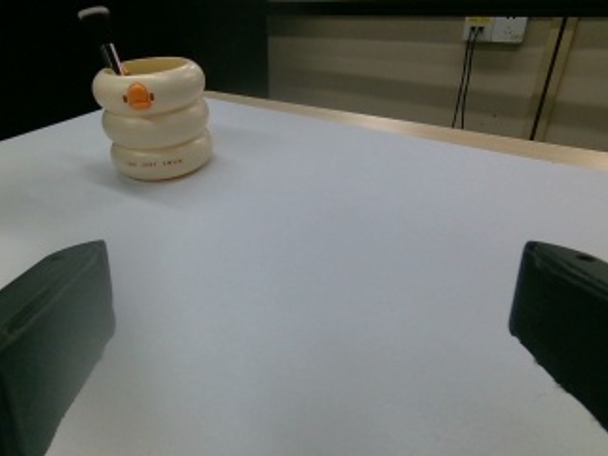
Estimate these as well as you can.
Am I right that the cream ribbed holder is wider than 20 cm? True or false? False
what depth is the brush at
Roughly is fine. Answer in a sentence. The depth is 36 cm.
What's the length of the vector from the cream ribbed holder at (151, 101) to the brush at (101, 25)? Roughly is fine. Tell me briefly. Estimated: 9 cm.
